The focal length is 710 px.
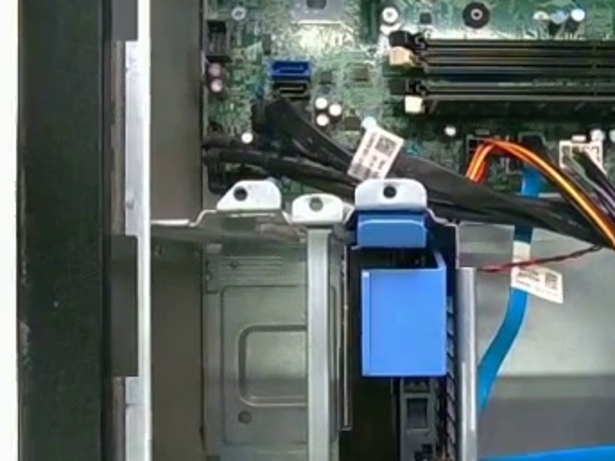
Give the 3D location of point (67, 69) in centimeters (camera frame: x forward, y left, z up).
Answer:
(16.5, 5.2, 3.5)

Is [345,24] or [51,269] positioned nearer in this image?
[51,269]

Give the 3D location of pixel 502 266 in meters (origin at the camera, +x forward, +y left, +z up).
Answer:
(0.264, -0.074, -0.014)

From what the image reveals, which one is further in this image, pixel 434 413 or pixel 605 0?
pixel 605 0

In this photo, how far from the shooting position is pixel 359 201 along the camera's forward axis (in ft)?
0.564

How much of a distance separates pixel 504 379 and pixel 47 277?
22.8 centimetres

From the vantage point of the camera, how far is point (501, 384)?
325 mm

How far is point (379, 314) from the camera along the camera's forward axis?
173 millimetres

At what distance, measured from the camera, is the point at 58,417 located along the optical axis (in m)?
0.161

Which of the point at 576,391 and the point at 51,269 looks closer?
the point at 51,269

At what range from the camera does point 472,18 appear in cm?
31.4

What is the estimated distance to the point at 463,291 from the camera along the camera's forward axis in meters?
0.182

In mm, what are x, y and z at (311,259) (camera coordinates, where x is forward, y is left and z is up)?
(178, -1, -7)

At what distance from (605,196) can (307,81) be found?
0.448ft

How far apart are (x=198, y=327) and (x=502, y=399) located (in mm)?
144

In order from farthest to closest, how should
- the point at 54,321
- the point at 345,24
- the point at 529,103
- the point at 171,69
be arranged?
the point at 345,24, the point at 529,103, the point at 171,69, the point at 54,321

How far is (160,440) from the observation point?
25.2cm

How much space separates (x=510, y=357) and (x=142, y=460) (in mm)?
208

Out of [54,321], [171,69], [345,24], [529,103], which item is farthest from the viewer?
[345,24]

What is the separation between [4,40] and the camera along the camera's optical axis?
0.354m

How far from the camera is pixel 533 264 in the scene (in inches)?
10.40

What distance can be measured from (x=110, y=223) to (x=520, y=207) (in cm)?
15.1

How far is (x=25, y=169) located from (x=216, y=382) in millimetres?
186
